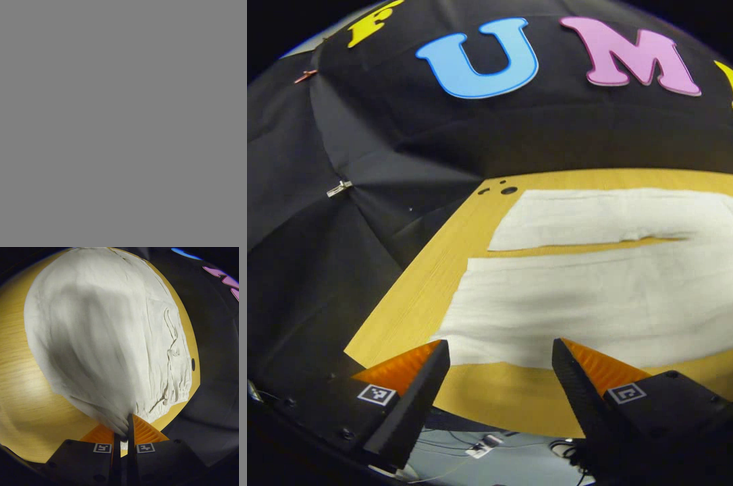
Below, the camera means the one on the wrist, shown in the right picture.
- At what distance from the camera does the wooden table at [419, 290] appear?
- 41.1 centimeters
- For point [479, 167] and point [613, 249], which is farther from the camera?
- point [479, 167]
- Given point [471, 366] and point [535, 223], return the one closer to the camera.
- point [471, 366]
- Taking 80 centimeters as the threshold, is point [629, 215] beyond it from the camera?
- no
